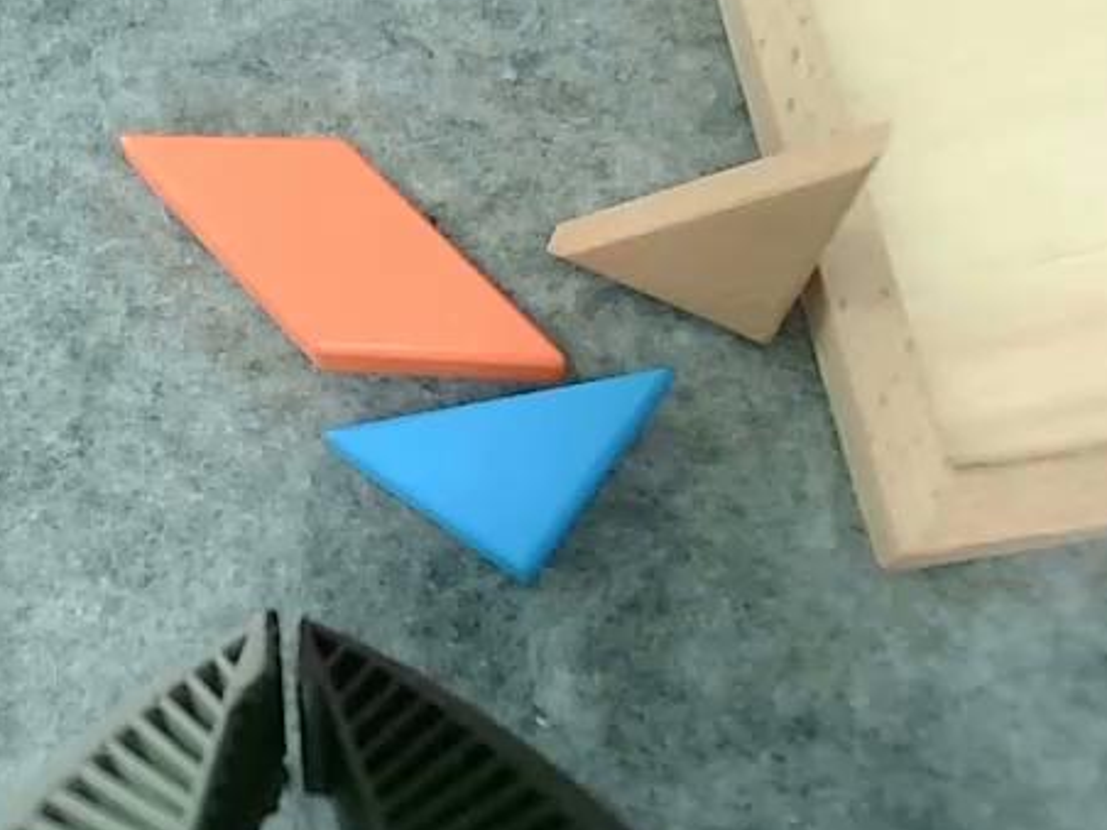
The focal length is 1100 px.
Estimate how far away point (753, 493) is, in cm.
15.3
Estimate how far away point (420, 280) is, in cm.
15.6
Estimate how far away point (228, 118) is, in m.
0.17
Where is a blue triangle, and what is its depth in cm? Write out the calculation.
Position in the image: (513, 461)
Edges: (498, 397), (531, 577)
Apparent size = √((531 − 498)² + (577 − 397)²) = 183 px
Actual size ≈ 2.5 cm
Depth = focal length × actual size / apparent size = 1100 × 2.5 / 183 = 15.0 cm
